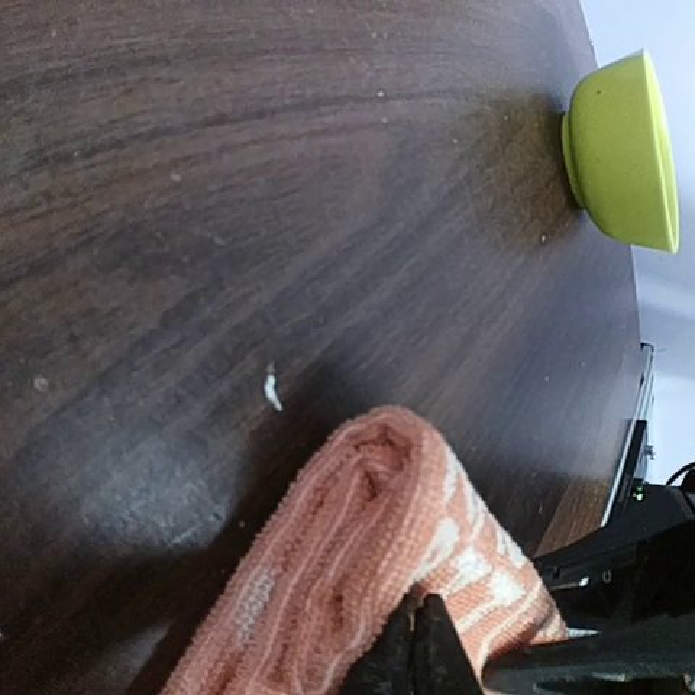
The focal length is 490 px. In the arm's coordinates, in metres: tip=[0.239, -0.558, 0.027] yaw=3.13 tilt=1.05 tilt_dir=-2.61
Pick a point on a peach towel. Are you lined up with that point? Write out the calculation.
Peach towel: at (382, 520)
Spot straight below the gripper: (351, 594)
Offset right in the picture ≈ -0.015 m (measured in the arm's xy plane; from this camera angle, the point appears right of the landing spot)
Offset up in the picture ≈ 0.026 m
Picture right, in the arm's axes = (cos(yaw), sin(yaw)) = (cos(3.13), sin(3.13)) = (-1.000, 0.012)
Picture up, in the arm's axes = (-sin(yaw), cos(yaw)) = (-0.012, -1.000)
Move = offset right × picture right + offset up × picture up = -0.015 × (-1.000, 0.012) + 0.026 × (-0.012, -1.000) = (0.015, -0.026) m
New position = tip + move = (0.239, -0.558) + (0.015, -0.026) = (0.254, -0.584) m
Distance to move = √(0.015² + (-0.026)²) = 0.030 m
Lined up (within 0.02 m)? 0.030 ≥ 0.02, so no
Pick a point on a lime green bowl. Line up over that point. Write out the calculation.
Lime green bowl: at (614, 126)
Spot straight below the gripper: (351, 594)
Offset right in the picture ≈ 0.127 m
Offset up in the picture ≈ 0.164 m
Picture right, in the arm's axes = (cos(yaw), sin(yaw)) = (cos(3.13), sin(3.13)) = (-1.000, 0.012)
Picture up, in the arm's axes = (-sin(yaw), cos(yaw)) = (-0.012, -1.000)
Move = offset right × picture right + offset up × picture up = 0.127 × (-1.000, 0.012) + 0.164 × (-0.012, -1.000) = (-0.129, -0.162) m
New position = tip + move = (0.239, -0.558) + (-0.129, -0.162) = (0.110, -0.720) m
Distance to move = √((-0.129)² + (-0.162)²) = 0.207 m
Lined up already (within 0.02 m)? 0.207 ≥ 0.02, so no
